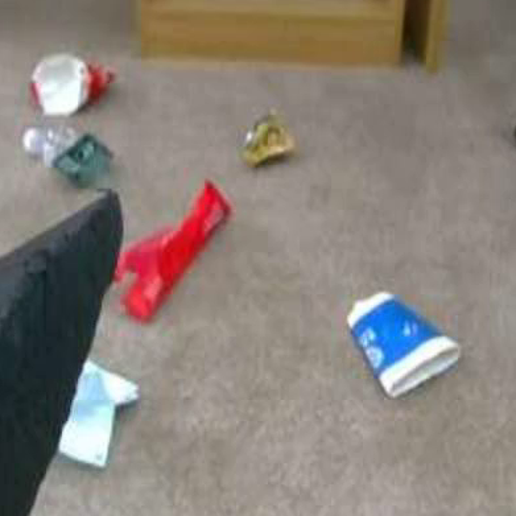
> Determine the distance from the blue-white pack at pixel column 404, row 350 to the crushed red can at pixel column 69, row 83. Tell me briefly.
About 0.745 m apart.
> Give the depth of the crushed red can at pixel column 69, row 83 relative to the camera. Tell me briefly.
It's 1.148 m away.
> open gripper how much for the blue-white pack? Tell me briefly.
I'd estimate 0.087 m.
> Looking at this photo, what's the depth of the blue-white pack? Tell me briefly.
I'd say 0.765 m.
